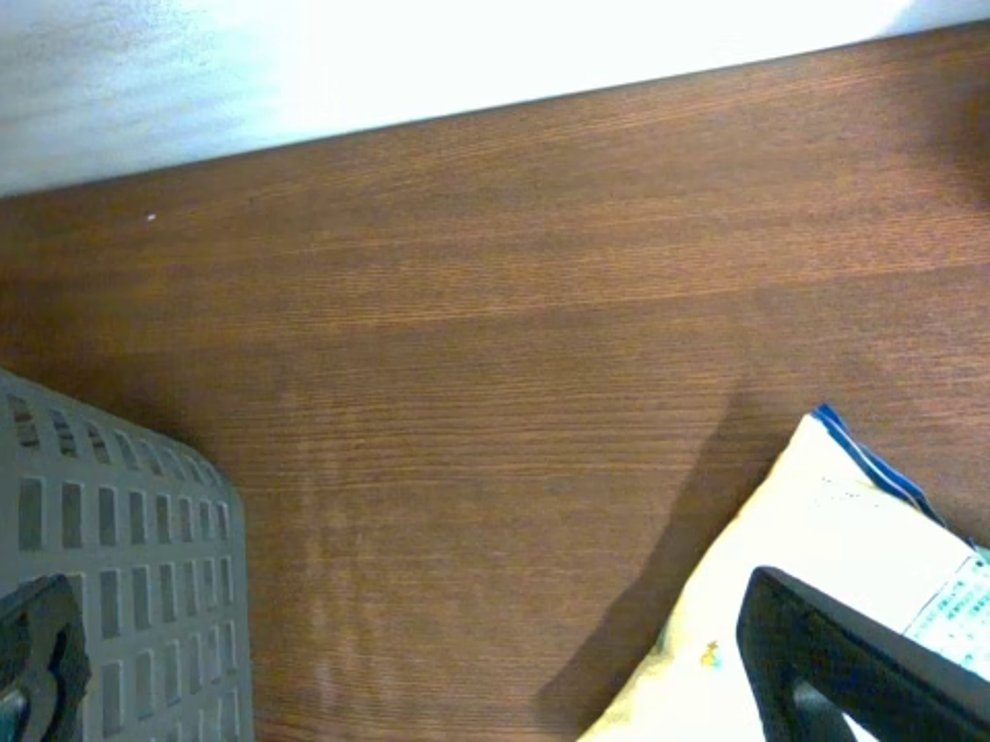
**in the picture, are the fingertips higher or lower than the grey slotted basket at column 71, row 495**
Lower.

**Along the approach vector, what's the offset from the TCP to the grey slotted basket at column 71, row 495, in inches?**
6.6

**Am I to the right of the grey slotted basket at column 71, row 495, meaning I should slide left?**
Yes.

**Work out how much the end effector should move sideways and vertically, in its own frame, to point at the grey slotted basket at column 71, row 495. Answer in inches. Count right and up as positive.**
-5.9, -4.1

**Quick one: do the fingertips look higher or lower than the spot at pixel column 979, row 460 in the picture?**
Lower.

